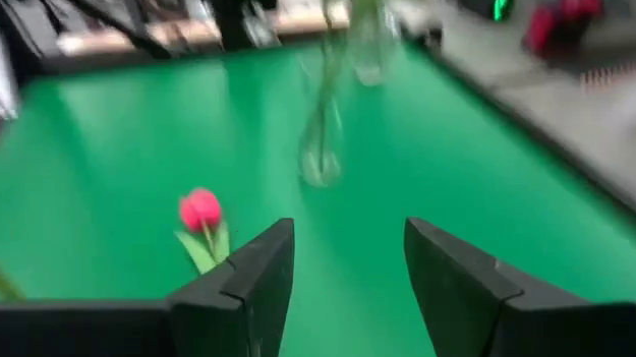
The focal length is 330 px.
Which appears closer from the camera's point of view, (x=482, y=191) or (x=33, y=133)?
(x=482, y=191)

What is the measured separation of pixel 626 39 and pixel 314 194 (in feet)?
13.329

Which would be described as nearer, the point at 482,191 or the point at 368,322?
the point at 368,322

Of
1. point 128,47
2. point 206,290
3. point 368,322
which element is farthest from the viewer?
point 128,47

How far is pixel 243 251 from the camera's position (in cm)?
7.9

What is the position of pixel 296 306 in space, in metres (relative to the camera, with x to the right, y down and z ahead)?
(-0.020, 0.117, 0.301)

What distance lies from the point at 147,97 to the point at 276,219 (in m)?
0.365

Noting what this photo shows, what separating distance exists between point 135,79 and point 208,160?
29.4 centimetres

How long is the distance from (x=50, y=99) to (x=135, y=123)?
0.190 m

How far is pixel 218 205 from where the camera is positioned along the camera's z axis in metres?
0.357

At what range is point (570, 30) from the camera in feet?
8.628

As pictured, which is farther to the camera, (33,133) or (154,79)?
(154,79)

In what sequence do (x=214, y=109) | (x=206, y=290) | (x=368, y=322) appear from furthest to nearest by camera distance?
(x=214, y=109), (x=368, y=322), (x=206, y=290)

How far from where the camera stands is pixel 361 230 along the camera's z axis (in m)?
0.364

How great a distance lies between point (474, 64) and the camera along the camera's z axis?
262.2cm

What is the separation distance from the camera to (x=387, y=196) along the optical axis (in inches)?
15.80

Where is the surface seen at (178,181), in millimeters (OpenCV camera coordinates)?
(-177, 4, 417)

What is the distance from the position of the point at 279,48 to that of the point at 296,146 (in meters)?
0.325

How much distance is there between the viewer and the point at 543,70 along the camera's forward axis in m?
2.572

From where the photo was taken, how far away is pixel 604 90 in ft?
7.763

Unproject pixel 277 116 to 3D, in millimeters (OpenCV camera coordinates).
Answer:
(-65, -99, 524)

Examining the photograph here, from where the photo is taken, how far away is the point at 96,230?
14.22 inches

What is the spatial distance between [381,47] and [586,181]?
358mm
